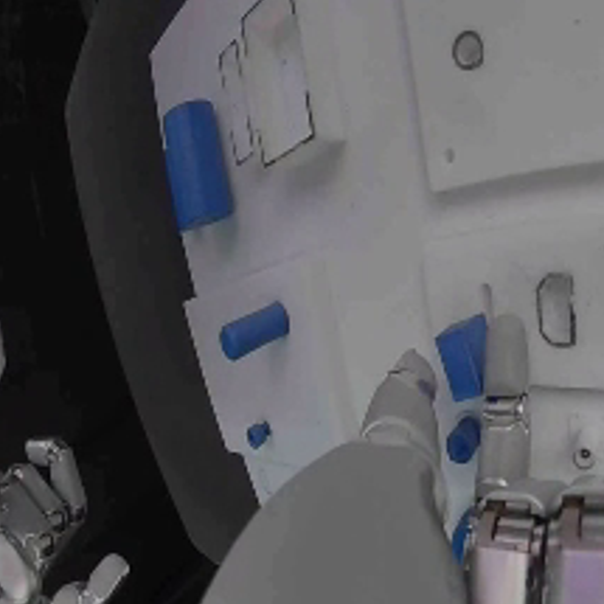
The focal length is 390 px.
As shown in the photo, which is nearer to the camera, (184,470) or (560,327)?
(560,327)

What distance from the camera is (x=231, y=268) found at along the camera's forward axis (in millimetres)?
270

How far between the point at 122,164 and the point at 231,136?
224 millimetres

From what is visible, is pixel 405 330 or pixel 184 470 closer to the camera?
pixel 405 330

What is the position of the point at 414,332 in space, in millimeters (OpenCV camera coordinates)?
(52, 11, 175)

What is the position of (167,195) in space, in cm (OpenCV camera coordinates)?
(-11.6, -7.5, 33.2)

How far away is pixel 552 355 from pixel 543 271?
2.7 centimetres

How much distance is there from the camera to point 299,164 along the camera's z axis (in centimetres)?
20.3

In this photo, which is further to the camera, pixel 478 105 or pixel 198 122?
pixel 198 122

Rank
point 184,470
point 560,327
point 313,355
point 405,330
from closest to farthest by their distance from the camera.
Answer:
point 560,327
point 405,330
point 313,355
point 184,470

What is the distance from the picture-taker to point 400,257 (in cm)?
17.3

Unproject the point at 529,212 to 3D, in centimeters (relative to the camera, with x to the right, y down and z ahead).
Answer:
(8.0, -3.1, 12.6)

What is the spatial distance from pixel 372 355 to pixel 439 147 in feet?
0.300

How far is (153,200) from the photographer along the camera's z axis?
0.352 metres

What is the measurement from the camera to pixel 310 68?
16.9 cm

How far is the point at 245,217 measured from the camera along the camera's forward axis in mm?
249

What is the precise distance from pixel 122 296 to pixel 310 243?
13.16 inches

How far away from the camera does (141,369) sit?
1.556ft

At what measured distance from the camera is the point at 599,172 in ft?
0.344

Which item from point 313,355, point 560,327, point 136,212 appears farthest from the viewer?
point 136,212

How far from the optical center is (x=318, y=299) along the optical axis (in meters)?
0.205

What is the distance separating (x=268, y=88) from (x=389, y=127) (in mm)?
73

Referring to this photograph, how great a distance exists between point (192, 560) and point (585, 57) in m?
1.593
